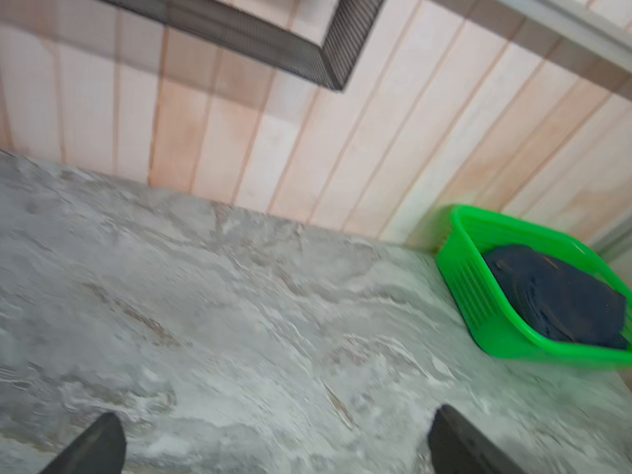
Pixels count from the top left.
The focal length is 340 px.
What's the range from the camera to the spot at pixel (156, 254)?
I'd say 41.4 cm.
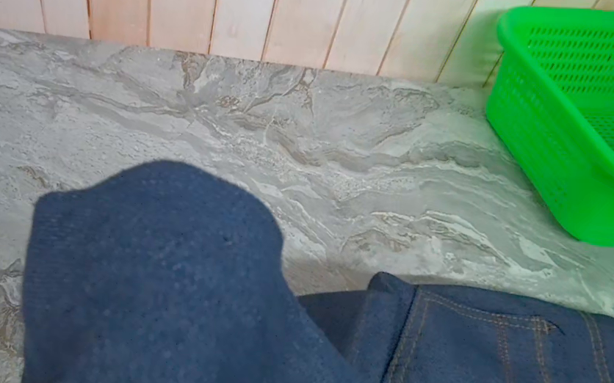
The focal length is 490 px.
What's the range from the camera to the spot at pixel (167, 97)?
I'd say 49.1 cm.
